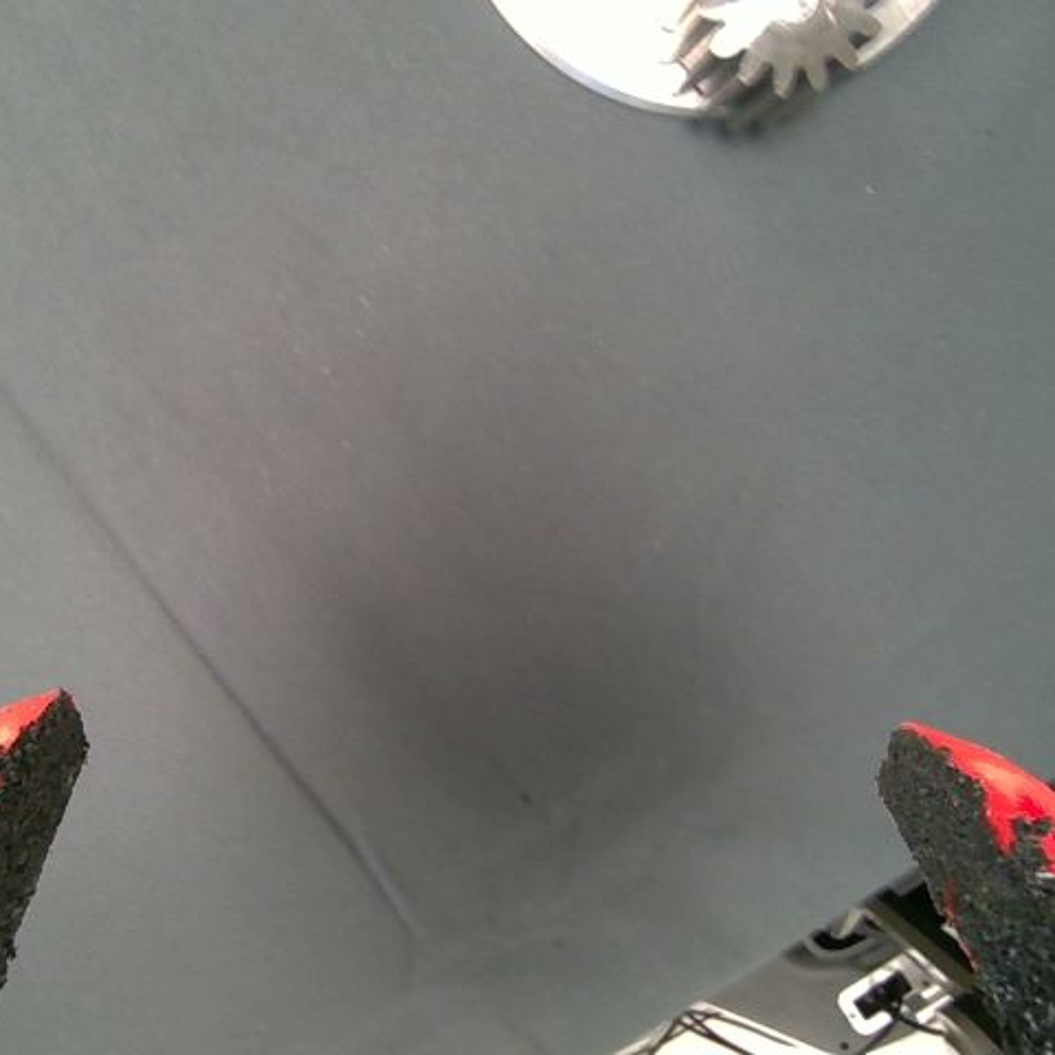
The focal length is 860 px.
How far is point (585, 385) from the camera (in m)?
0.22
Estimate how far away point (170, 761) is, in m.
0.23
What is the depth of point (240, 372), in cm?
21.5
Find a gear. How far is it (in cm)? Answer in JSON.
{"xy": [746, 53], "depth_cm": 19.6}
